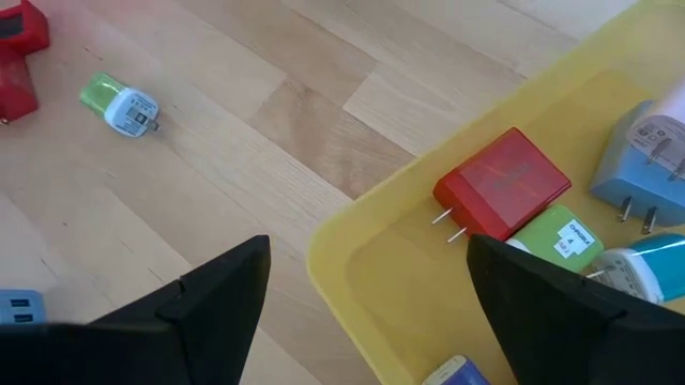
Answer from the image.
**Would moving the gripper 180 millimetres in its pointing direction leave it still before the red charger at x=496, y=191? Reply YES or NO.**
NO.

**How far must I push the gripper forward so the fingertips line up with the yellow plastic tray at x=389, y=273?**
7.8 centimetres.

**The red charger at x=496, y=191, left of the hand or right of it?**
Right.

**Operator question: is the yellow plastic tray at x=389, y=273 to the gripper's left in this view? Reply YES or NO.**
NO.

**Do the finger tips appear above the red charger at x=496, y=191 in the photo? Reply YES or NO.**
NO.

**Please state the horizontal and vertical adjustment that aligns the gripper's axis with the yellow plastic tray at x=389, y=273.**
Right 1.6 centimetres and down 6.0 centimetres.

